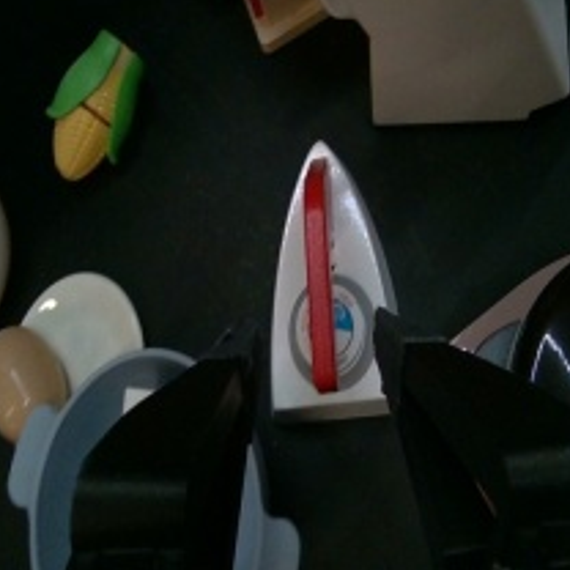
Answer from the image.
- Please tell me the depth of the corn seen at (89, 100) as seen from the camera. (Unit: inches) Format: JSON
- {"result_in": 11.3}
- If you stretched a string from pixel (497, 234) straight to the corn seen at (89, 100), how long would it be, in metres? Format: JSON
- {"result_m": 0.266}
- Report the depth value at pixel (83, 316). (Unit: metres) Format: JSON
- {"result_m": 0.288}
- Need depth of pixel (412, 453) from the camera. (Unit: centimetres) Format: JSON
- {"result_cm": 11.6}
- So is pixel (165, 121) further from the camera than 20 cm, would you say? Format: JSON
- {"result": true}
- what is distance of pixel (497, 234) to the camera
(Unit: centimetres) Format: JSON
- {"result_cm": 24.5}
